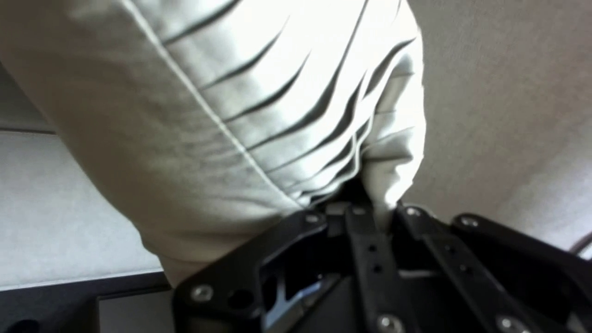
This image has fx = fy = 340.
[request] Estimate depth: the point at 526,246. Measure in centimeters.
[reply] 10.7 cm
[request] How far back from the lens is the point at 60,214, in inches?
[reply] 14.9 in
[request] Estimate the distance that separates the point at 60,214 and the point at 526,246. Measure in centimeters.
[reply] 43.4 cm
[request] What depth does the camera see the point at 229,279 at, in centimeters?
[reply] 9.0 cm
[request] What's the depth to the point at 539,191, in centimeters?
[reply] 31.9 cm
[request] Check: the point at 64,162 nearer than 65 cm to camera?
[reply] yes
